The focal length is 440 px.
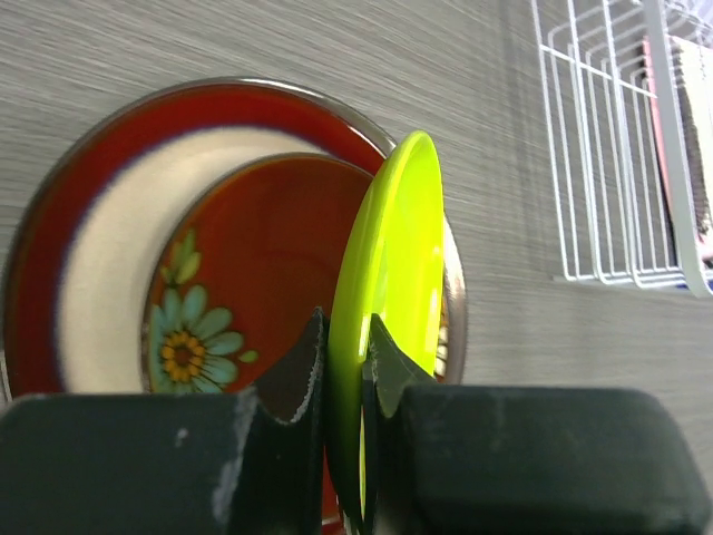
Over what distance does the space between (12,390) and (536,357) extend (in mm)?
328

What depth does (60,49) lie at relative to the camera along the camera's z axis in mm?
187

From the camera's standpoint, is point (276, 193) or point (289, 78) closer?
point (276, 193)

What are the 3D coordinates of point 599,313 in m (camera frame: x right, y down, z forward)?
(0.226, 0.041, 0.406)

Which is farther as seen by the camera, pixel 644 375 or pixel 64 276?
pixel 644 375

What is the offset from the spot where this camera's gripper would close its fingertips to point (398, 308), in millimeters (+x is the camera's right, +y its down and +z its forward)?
(22, 0, 55)

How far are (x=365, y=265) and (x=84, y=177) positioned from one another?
0.352 feet

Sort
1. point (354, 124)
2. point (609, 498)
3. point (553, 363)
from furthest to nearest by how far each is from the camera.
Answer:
point (553, 363) > point (354, 124) > point (609, 498)

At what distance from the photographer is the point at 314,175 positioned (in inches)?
7.74

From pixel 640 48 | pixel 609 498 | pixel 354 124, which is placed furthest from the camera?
pixel 640 48

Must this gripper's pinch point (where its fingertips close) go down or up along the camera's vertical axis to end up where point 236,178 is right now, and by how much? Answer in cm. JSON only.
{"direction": "up", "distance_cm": 5.5}

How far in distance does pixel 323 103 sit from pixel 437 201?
0.243ft

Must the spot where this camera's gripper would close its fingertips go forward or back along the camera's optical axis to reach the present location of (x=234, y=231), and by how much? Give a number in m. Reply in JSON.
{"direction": "forward", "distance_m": 0.028}

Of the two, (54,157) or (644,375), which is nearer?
(54,157)

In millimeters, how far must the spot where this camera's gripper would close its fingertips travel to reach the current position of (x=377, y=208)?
45

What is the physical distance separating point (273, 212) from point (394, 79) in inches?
6.34

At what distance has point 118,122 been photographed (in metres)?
0.156

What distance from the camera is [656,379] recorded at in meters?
0.454

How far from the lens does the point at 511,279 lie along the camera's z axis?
33.9cm

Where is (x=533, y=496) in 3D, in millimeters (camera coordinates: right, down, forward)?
(12, 16, 30)

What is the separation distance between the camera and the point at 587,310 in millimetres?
394

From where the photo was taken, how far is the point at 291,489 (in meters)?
0.060

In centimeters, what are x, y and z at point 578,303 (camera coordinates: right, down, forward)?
(19.7, 3.0, 38.8)

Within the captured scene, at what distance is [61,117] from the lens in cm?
18.5

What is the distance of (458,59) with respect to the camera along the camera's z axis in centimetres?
33.4

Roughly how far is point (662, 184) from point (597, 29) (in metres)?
0.193

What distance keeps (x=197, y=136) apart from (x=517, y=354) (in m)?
0.270
